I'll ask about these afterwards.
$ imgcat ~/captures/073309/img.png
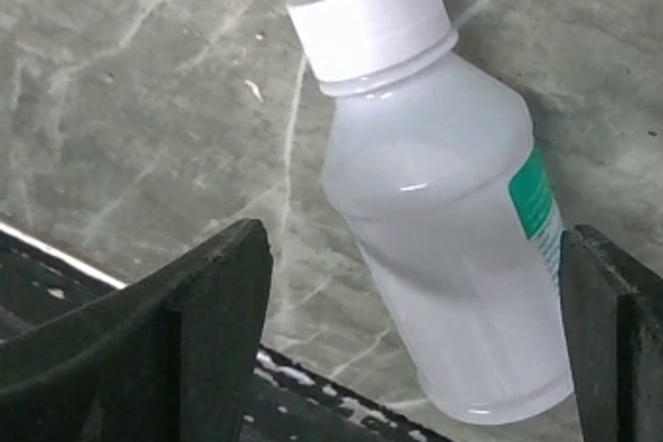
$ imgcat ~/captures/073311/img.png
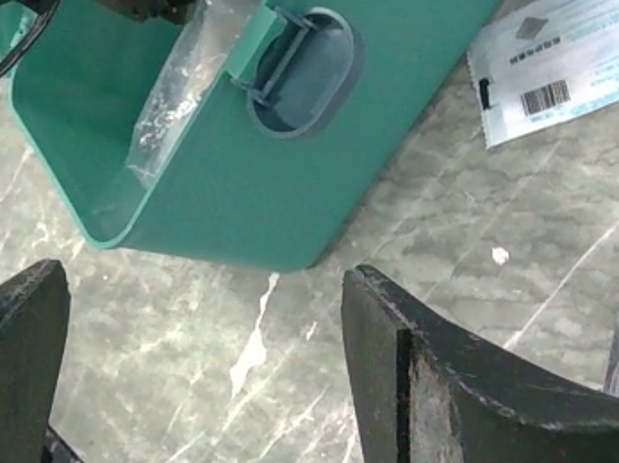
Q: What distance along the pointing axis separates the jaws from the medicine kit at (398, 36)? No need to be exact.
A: 15 cm
